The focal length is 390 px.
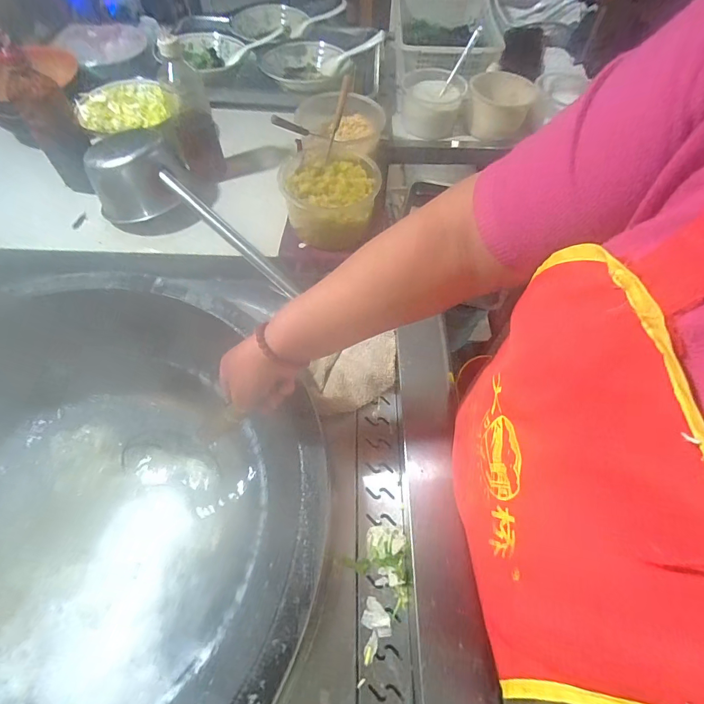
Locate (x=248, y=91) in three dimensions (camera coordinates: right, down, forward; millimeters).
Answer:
(-222, -559, 835)

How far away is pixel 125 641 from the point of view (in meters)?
0.474

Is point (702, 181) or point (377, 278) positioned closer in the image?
point (702, 181)

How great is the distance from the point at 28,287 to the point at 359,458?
55.0cm

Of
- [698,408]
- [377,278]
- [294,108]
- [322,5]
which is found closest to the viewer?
[698,408]

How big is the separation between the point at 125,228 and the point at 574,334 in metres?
0.689

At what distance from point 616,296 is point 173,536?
0.595m

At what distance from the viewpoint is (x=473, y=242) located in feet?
1.003

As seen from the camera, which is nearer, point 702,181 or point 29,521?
point 702,181

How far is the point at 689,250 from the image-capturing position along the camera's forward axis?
6.05 inches

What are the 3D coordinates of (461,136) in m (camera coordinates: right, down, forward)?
(0.232, -0.456, 0.817)

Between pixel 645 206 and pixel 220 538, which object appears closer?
pixel 645 206

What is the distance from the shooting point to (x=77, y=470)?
1.976ft

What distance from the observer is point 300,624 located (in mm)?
377

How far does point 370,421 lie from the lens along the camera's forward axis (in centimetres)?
55.0

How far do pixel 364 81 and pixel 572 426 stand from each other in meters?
1.055

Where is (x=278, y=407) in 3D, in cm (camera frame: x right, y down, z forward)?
(-8.2, 6.3, 43.4)

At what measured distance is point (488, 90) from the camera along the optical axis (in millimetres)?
776

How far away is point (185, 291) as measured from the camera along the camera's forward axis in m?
0.590

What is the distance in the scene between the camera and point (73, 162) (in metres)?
0.642

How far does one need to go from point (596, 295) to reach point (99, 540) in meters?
0.655

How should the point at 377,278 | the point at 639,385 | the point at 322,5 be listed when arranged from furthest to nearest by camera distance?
1. the point at 322,5
2. the point at 377,278
3. the point at 639,385

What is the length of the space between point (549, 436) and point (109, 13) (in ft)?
7.188
